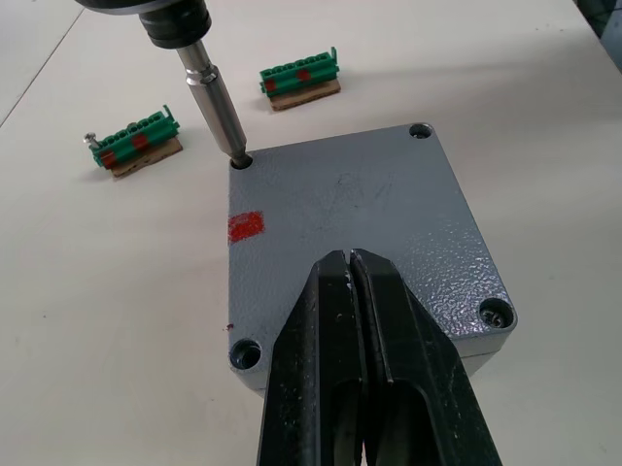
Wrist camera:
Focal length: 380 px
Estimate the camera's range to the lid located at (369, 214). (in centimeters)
The lid located at (369, 214) sits about 11 cm away.
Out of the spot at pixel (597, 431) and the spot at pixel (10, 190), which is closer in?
The spot at pixel (597, 431) is closest.
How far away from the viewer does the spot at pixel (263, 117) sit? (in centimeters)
It's 23 cm away.
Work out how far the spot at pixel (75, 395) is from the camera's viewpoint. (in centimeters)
Maybe 15 cm.
